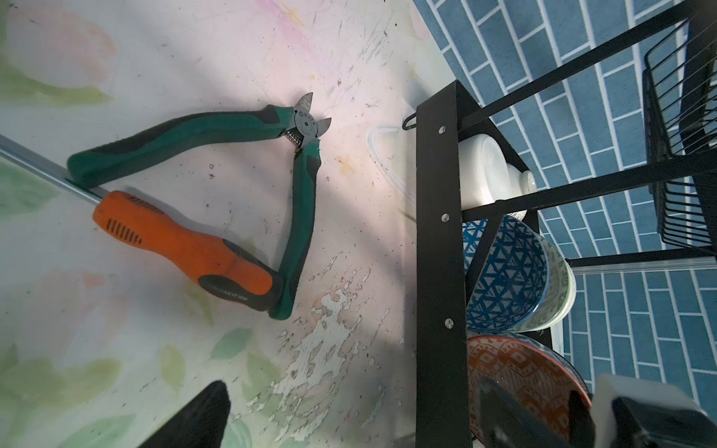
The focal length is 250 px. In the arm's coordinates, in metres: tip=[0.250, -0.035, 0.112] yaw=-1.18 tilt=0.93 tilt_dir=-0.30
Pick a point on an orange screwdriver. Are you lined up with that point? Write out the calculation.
Orange screwdriver: at (186, 248)
Spot straight below the gripper: (245, 350)
Gap right in the picture ≈ -0.045 m
Gap up in the picture ≈ 0.057 m
Picture right, in the arm's axes = (cos(yaw), sin(yaw)) = (cos(-1.18), sin(-1.18)) = (0.381, -0.925)
Picture up, in the arm's axes = (-sin(yaw), cos(yaw)) = (0.925, 0.381)
Move = gap right * picture right + gap up * picture up = -0.045 * (0.381, -0.925) + 0.057 * (0.925, 0.381) = (0.036, 0.063) m
Target = tip + move = (0.250, -0.035) + (0.036, 0.063) = (0.286, 0.028) m
Length of the move = sqrt(0.036^2 + 0.063^2) = 0.073 m
Lined up (within 0.02 m)? 0.073 >= 0.02, so no
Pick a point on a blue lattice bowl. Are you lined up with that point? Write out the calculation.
Blue lattice bowl: at (504, 279)
Spot straight below the gripper: (245, 350)
Gap right in the picture ≈ 0.209 m
Gap up in the picture ≈ 0.048 m
Picture right, in the arm's axes = (cos(yaw), sin(yaw)) = (cos(-1.18), sin(-1.18)) = (0.381, -0.925)
Picture up, in the arm's axes = (-sin(yaw), cos(yaw)) = (0.925, 0.381)
Move = gap right * picture right + gap up * picture up = 0.209 * (0.381, -0.925) + 0.048 * (0.925, 0.381) = (0.124, -0.175) m
Target = tip + move = (0.250, -0.035) + (0.124, -0.175) = (0.374, -0.210) m
Length of the move = sqrt(0.124^2 + (-0.175)^2) = 0.214 m
Lined up (within 0.02 m)? 0.214 >= 0.02, so no
